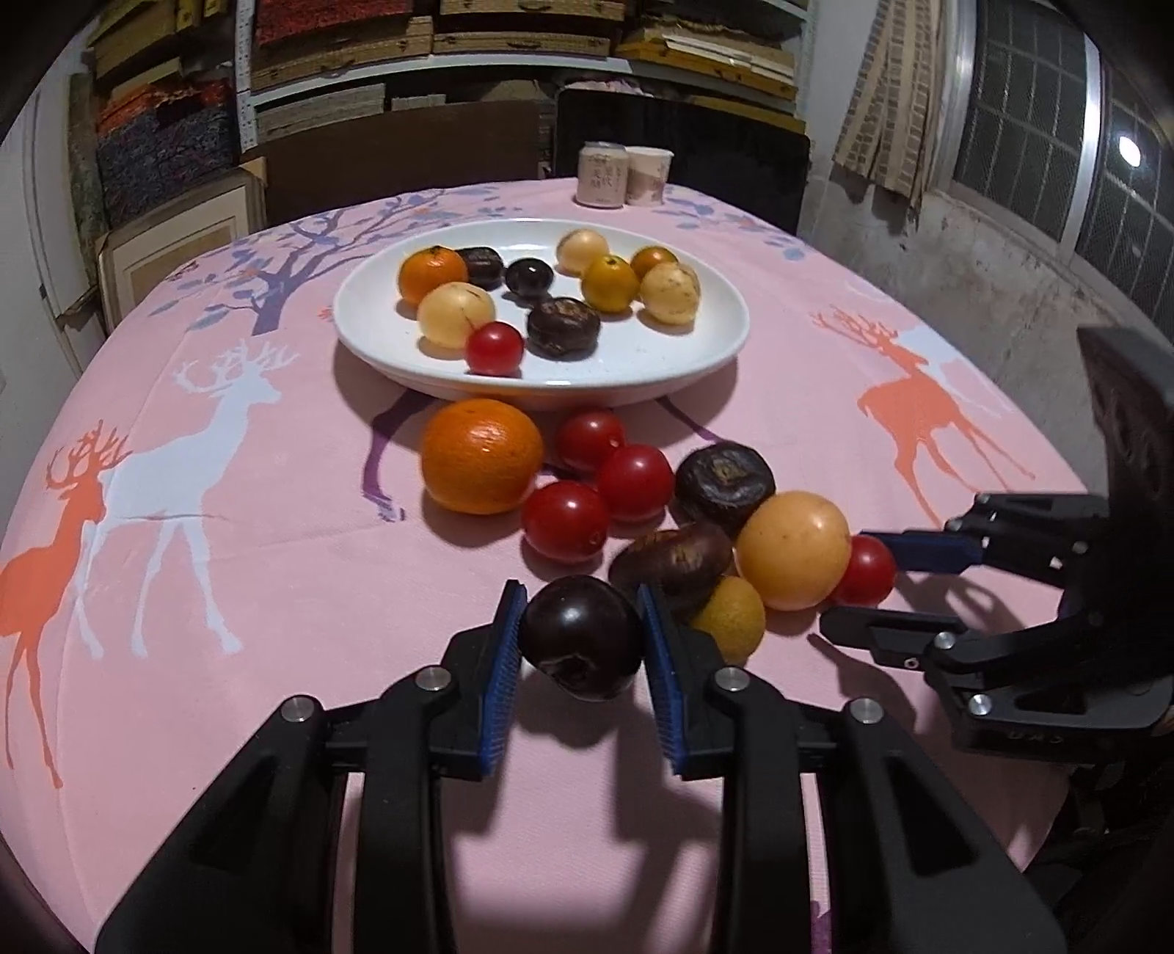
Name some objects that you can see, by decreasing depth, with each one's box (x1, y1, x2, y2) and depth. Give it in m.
- white paper cup: [626, 147, 674, 205]; 0.495 m
- small can: [575, 142, 628, 208]; 0.477 m
- pale yellow round fruit: [556, 228, 610, 277]; 0.307 m
- dark brown chestnut: [456, 247, 504, 291]; 0.283 m
- pale yellow round fruit: [639, 262, 701, 325]; 0.254 m
- white oval plate: [334, 219, 749, 410]; 0.247 m
- dark brown chestnut: [527, 297, 601, 360]; 0.229 m
- pale yellow round fruit: [416, 282, 495, 350]; 0.218 m
- red cherry tomato: [465, 321, 525, 376]; 0.204 m
- red cherry tomato: [555, 409, 626, 473]; 0.180 m
- dark brown chestnut: [675, 441, 776, 539]; 0.170 m
- red cherry tomato: [597, 445, 674, 522]; 0.166 m
- red cherry tomato: [522, 481, 610, 564]; 0.149 m
- pale yellow round fruit: [735, 491, 851, 611]; 0.135 m
- dark brown chestnut: [608, 522, 733, 621]; 0.133 m
- pale yellow round fruit: [690, 576, 767, 666]; 0.130 m

